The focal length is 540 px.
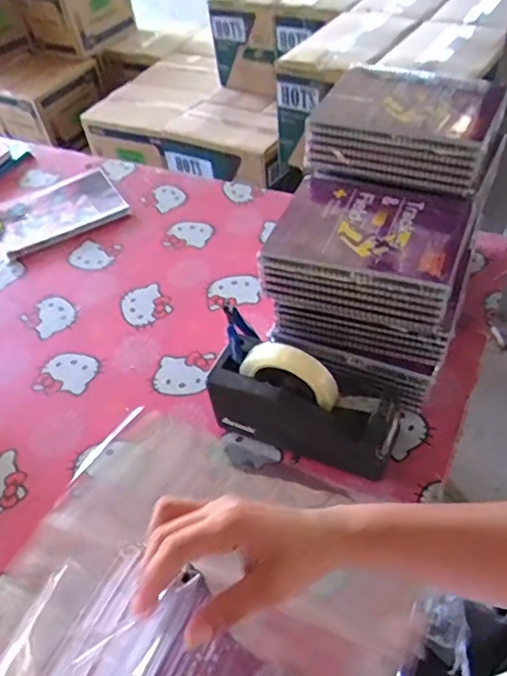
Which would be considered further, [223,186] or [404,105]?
[223,186]

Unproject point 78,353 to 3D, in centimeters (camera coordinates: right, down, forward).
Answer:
(-23.7, 2.4, 75.1)

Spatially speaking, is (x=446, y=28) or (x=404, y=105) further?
(x=446, y=28)

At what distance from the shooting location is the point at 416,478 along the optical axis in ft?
1.852

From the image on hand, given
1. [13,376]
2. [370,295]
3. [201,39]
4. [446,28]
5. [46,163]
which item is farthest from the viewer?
[201,39]

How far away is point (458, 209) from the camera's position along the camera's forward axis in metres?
0.625

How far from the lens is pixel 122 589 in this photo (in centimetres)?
31.7

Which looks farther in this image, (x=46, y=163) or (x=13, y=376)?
(x=46, y=163)

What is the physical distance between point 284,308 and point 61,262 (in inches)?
17.39

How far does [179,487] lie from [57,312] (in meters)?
0.353

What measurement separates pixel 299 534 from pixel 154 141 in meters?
2.016

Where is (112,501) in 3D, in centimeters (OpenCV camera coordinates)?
(-15.9, 18.6, 60.2)

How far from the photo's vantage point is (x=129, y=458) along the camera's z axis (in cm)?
62.9

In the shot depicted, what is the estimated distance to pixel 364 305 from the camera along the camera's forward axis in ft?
1.868

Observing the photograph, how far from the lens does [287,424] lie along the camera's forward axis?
561mm

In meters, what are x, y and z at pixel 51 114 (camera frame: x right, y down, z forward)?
(-0.878, -0.961, 2.521)

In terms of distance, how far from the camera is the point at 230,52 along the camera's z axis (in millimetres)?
2115

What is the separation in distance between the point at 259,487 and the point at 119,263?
455 millimetres

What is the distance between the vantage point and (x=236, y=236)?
2.901 ft

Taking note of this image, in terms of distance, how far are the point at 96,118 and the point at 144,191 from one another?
1.420 m

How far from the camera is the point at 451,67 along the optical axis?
1430 millimetres

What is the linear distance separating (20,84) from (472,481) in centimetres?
245.2

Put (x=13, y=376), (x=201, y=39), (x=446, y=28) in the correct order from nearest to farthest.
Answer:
(x=13, y=376) < (x=446, y=28) < (x=201, y=39)
